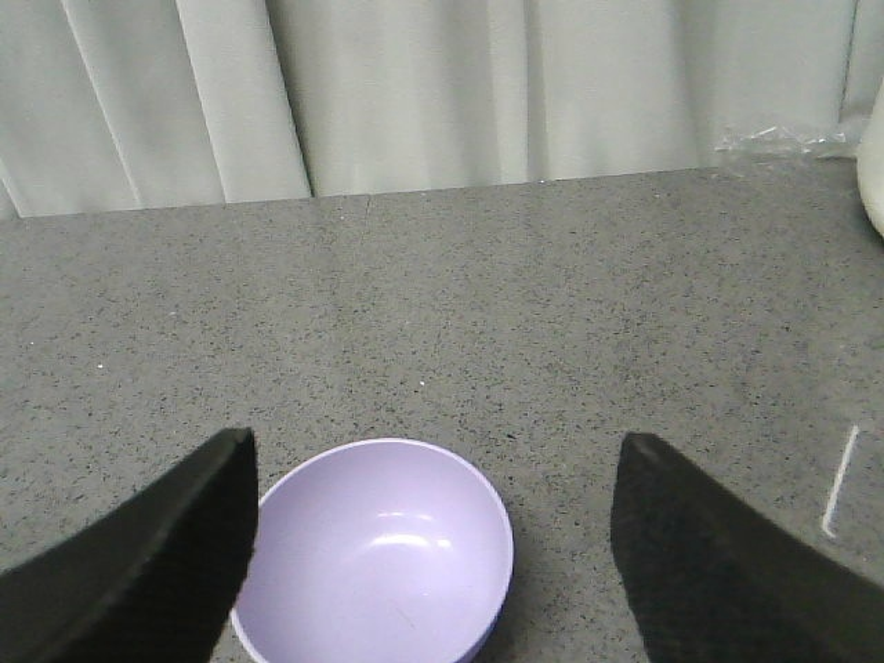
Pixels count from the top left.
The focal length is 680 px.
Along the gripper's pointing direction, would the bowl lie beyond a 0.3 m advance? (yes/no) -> no
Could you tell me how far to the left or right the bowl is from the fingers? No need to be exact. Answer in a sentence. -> The arm's lateral step to align the jaws with the bowl is 0.03 m to the left.
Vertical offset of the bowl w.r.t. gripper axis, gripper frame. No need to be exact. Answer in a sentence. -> In the end effector frame, the vertical misalignment between the approach axis and the bowl is 0.18 m down.
